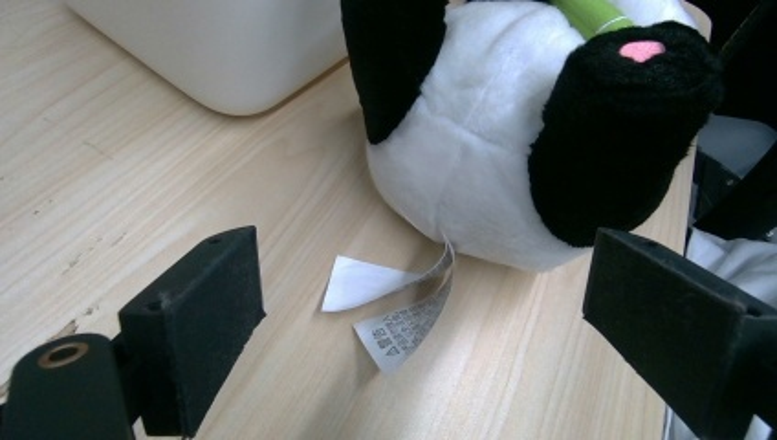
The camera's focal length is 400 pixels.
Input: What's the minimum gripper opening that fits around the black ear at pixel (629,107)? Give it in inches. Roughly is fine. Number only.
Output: 2
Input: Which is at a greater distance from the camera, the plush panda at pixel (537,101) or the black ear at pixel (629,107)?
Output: plush panda
